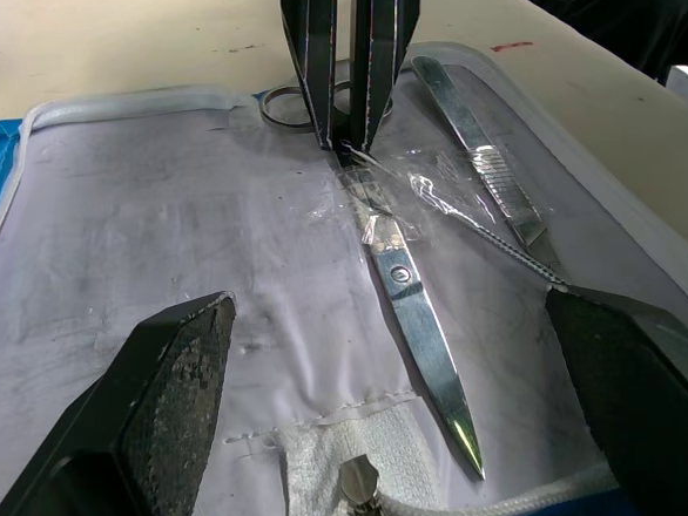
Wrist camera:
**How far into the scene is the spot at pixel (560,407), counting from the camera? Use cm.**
Close to 9.2 cm.

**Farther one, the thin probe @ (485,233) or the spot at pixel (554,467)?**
the thin probe @ (485,233)

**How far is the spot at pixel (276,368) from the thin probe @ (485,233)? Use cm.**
Roughly 6.3 cm.

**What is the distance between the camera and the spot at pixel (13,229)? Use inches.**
I'd say 5.0 in.

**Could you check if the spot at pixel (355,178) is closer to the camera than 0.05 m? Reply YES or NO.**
NO

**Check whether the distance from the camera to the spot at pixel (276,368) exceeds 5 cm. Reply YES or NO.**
YES

